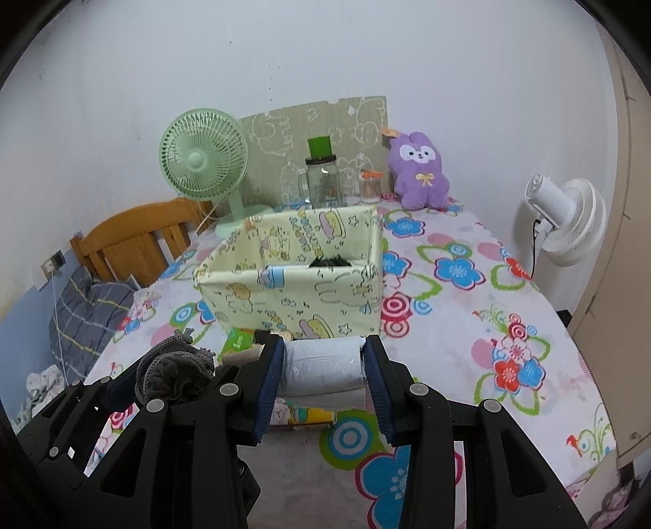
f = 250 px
The green packet near x=238, y=340 vs the colourful flat pack near x=301, y=415: how much deeper into the scene is the first in mm? Leave out the unit. -> 69
What's the depth of the spot at x=358, y=458 in this frame in mm? Leave out the unit. -> 165
What's nearer the camera in this picture, the pale blue-white soft pack near x=324, y=366 or the spot at x=288, y=100? -> pale blue-white soft pack near x=324, y=366
how far between the colourful flat pack near x=301, y=415 and the pale blue-white soft pack near x=324, y=366
[mm] Leave out the unit. -> 105
Is the spot at x=305, y=365 less than 60 mm out from the lens? -> No.
